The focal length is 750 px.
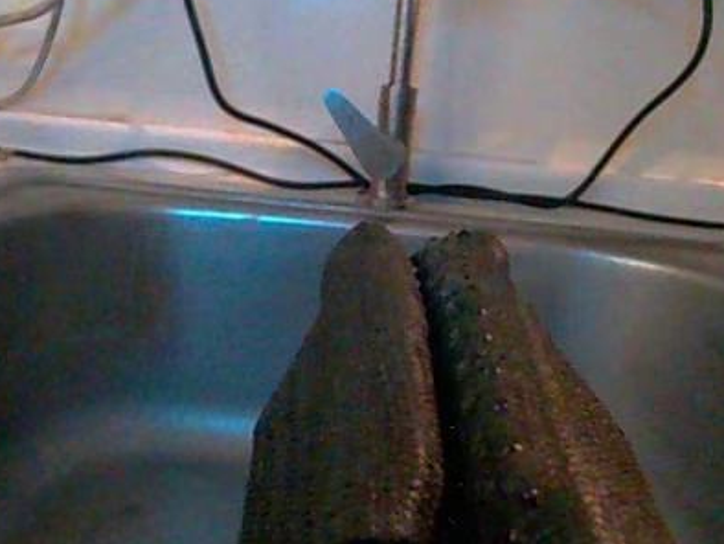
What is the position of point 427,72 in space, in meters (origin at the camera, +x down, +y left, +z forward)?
(-0.154, -0.050, 0.555)

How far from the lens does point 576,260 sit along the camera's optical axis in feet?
1.601

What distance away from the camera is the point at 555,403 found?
0.218 feet

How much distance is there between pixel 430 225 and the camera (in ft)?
1.629

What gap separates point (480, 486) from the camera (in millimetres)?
63

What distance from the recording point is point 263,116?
1.838 feet

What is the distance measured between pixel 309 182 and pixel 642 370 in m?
0.265

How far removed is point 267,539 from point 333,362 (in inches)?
0.64

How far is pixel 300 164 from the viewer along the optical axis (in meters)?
0.555

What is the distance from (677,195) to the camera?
0.573m

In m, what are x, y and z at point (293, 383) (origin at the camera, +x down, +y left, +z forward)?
(0.010, 0.006, 0.070)

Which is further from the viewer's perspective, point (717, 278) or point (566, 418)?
point (717, 278)

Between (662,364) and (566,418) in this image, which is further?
(662,364)

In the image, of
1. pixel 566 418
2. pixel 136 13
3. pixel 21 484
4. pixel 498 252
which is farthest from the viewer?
pixel 136 13

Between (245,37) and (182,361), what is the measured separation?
0.242 m

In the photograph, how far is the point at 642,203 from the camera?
573mm

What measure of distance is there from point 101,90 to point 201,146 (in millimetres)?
88

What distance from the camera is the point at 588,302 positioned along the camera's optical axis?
489 millimetres

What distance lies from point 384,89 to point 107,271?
0.224m

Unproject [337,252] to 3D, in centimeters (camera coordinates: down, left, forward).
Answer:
(-0.3, 0.3, 9.2)

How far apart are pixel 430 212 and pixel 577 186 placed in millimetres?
131

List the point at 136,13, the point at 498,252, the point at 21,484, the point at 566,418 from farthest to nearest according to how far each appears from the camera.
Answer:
the point at 136,13
the point at 21,484
the point at 498,252
the point at 566,418

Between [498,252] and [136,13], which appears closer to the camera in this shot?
[498,252]
